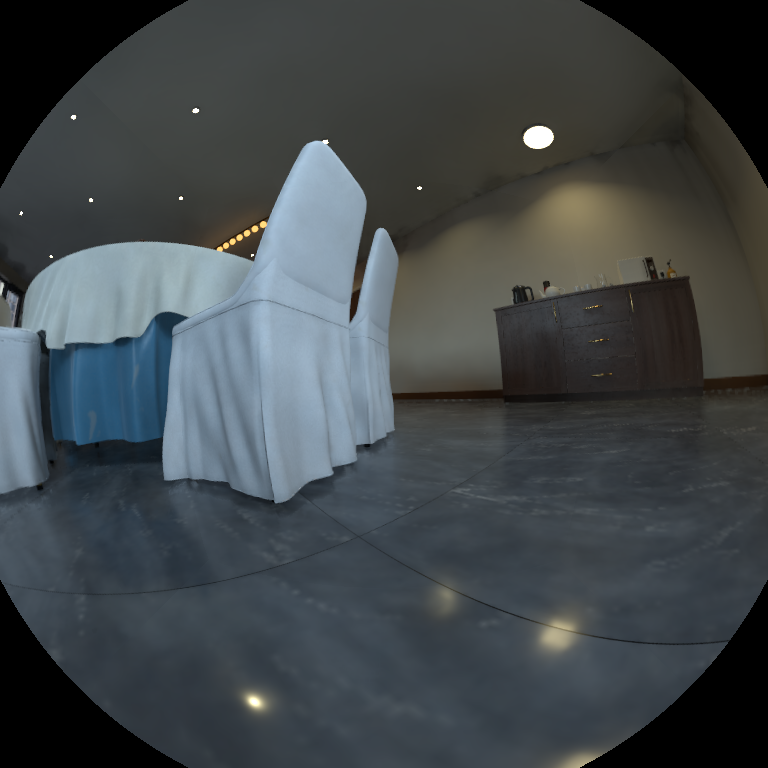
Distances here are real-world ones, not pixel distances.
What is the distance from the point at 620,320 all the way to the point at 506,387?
1146 mm

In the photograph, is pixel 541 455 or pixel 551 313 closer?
pixel 541 455

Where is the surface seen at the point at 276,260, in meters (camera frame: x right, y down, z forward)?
(-0.227, -0.261, 0.475)

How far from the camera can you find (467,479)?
562mm

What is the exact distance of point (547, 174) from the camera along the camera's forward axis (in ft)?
5.852

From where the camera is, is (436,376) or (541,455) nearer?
(541,455)

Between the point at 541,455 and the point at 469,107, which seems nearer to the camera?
the point at 541,455

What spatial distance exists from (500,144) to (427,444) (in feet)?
9.252

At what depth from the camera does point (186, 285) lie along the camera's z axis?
24.67 inches

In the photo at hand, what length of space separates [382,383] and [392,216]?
9.619 feet

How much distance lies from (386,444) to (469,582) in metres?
0.784

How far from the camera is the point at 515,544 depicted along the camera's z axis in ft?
0.927

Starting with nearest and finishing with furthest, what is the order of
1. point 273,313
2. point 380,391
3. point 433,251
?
point 273,313 < point 380,391 < point 433,251

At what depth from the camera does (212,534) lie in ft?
1.062

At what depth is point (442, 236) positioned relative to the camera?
3.012m

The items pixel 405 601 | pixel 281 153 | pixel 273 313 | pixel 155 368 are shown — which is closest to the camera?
pixel 405 601

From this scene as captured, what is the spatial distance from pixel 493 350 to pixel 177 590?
293.4cm

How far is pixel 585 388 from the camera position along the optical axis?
1.558 meters

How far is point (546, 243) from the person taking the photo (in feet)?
6.619

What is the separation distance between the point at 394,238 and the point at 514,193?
198.2 centimetres

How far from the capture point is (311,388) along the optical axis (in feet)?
1.926

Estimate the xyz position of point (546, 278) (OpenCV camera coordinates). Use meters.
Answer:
(1.622, -1.053, 2.092)

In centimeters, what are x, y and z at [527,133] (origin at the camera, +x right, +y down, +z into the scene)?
(132.5, -231.3, 131.8)
